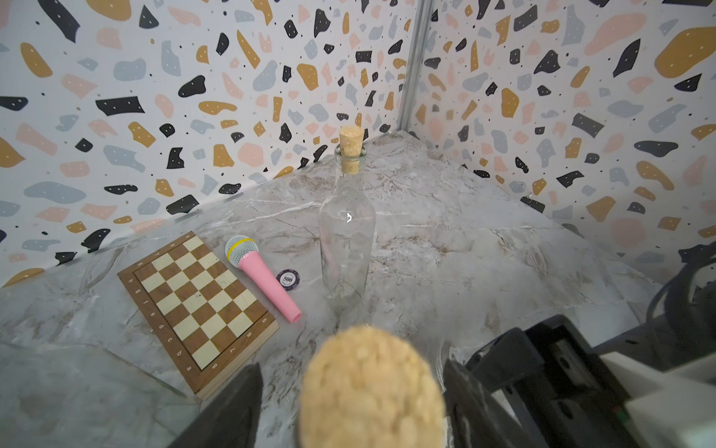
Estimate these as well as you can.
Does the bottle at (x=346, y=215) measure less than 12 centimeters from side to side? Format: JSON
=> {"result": true}
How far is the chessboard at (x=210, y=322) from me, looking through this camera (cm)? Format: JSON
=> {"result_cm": 35.0}
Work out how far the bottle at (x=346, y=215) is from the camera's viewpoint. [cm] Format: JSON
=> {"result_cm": 26.5}
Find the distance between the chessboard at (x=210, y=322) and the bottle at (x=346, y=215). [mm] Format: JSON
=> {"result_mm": 251}
